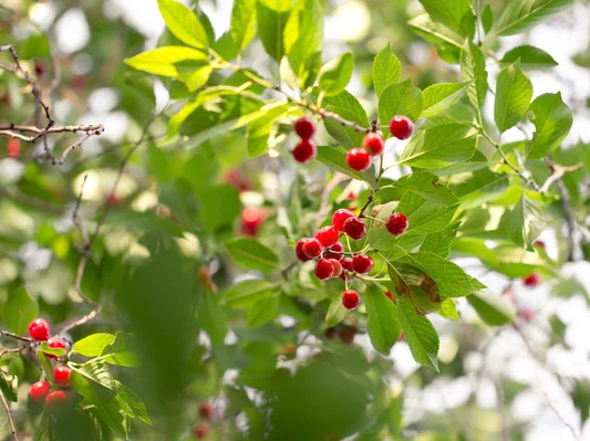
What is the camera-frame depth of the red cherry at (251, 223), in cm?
206.8
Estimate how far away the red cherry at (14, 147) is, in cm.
204.0
